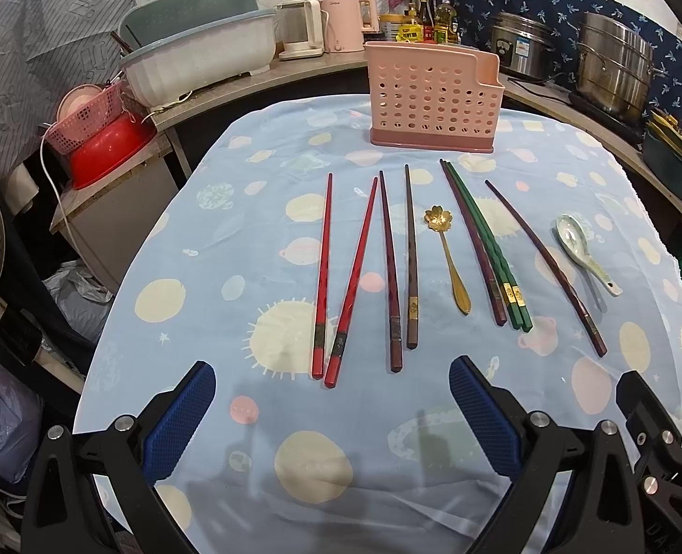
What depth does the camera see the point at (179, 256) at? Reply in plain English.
That's 27 cm.
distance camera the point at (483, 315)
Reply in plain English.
The point at (483, 315) sits about 20 cm away.
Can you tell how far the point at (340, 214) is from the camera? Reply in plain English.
It's roughly 29 cm from the lens.
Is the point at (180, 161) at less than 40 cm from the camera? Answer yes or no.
no
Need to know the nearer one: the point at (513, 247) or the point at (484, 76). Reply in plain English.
I'd say the point at (513, 247).
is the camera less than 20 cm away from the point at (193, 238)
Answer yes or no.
no
